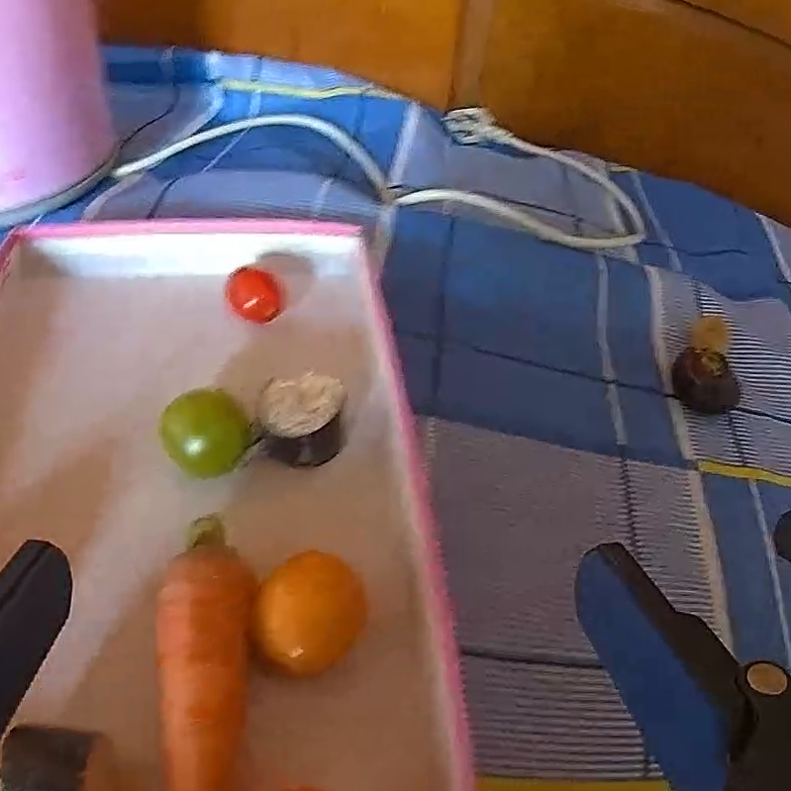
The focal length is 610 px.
Do you know how wide the green tomato at (208, 434) is (inches)? Format: JSON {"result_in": 1.3}
The red tomato at (252, 290) or the orange at (307, 617): which one is farther away from the camera? Format: JSON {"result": "red tomato"}
how far is the orange at (307, 617) from the green tomato at (208, 434) in real life
Report lengths in inches. Format: JSON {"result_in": 3.0}
What's the distance from my viewpoint to the green tomato at (208, 434) (inches)? Format: JSON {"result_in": 8.4}
